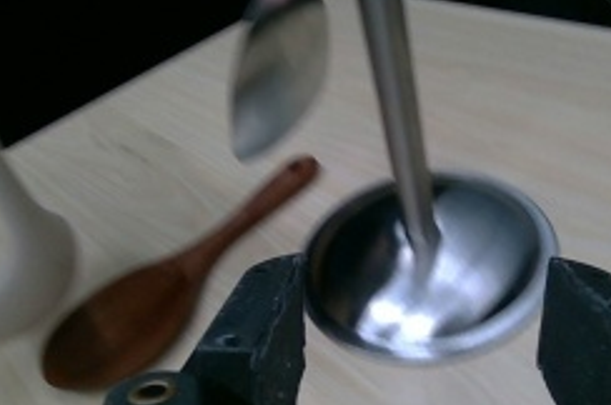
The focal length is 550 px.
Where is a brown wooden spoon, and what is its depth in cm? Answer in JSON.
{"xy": [121, 328], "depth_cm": 30.2}
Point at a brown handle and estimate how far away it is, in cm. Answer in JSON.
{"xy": [299, 173], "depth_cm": 37.4}
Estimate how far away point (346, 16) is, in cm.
57.8
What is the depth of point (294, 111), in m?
0.250
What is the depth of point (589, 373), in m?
0.079
